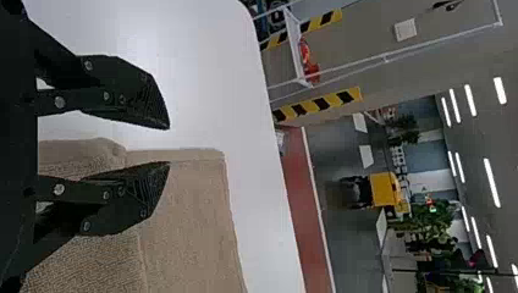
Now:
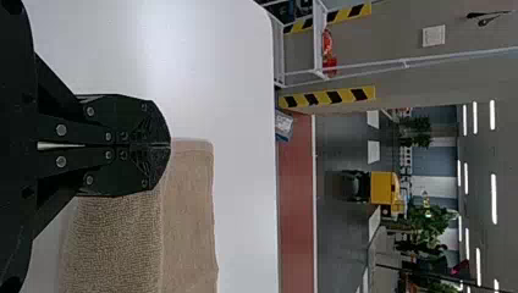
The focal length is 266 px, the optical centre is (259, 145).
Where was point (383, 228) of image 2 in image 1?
[391, 231]
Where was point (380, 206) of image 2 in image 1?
[384, 209]
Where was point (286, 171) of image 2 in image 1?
[286, 187]
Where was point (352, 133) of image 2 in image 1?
[343, 140]
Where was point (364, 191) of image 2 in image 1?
[366, 195]
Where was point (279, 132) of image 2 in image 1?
hidden
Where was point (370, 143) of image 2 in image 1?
[362, 148]
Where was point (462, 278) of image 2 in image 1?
[480, 269]
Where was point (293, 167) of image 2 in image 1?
[292, 182]
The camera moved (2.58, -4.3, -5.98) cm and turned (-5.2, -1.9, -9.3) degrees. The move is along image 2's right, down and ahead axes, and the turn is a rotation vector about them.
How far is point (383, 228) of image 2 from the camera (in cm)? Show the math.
Same point in image 1: (391, 231)
Lens distortion: small
Corrected for the turn = (391, 231) rotated by (5.2, 1.9, 9.3) degrees = (385, 227)
Shift in x = 385 - 383 = 2 px, too small to triangulate
Depth: about 760.5 cm
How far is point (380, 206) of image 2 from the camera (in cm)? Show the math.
Same point in image 1: (384, 209)
Lens distortion: small
Corrected for the turn = (384, 209) rotated by (5.2, 1.9, 9.3) degrees = (382, 205)
Shift in x = 382 - 380 = 2 px, too small to triangulate
Depth: about 774.7 cm
